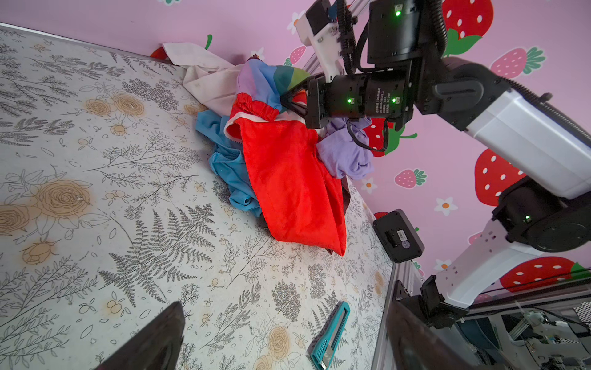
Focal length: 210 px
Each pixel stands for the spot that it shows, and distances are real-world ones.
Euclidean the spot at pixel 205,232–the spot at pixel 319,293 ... 24 cm.
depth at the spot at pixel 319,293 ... 40 cm.
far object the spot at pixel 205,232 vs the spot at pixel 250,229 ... The spot at pixel 250,229.
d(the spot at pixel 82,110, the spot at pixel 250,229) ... 29 cm.
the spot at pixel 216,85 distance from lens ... 43 cm.
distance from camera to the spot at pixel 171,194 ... 31 cm.
